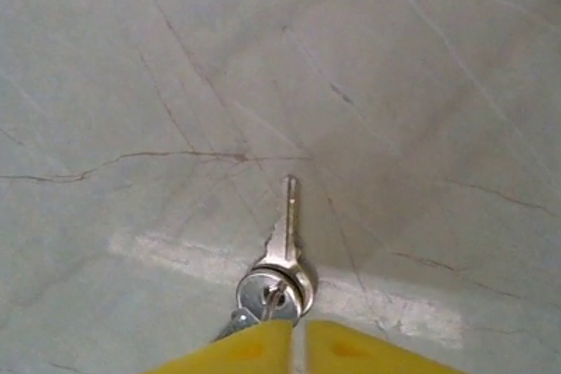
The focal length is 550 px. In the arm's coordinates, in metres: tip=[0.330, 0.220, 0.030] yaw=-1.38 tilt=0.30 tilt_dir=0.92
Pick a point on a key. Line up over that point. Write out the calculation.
Key: pixel (285, 263)
Where the gripper would land: (317, 290)
Offset right in the picture ≈ -0.006 m
Offset up in the picture ≈ 0.005 m
Picture right, in the arm's axes = (cos(yaw), sin(yaw)) = (cos(-1.38), sin(-1.38)) = (0.190, -0.982)
Picture up, in the arm's axes = (-sin(yaw), cos(yaw)) = (0.982, 0.190)
Move = offset right × picture right + offset up × picture up = -0.006 × (0.190, -0.982) + 0.005 × (0.982, 0.190) = (0.004, 0.007) m
Target = tip + move = (0.330, 0.220) + (0.004, 0.007) = (0.334, 0.227) m
Distance to move = √(0.004² + 0.007²) = 0.008 m
Lined up to begin with (within 0.02 m)? 0.008 < 0.02, so yes
